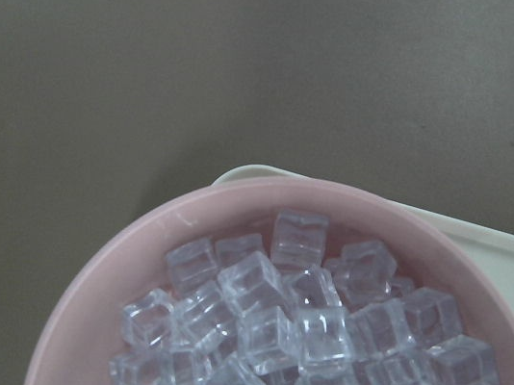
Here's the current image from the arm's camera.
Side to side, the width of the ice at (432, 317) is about 2.3 centimetres.
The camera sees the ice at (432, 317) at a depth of 20.1 centimetres.
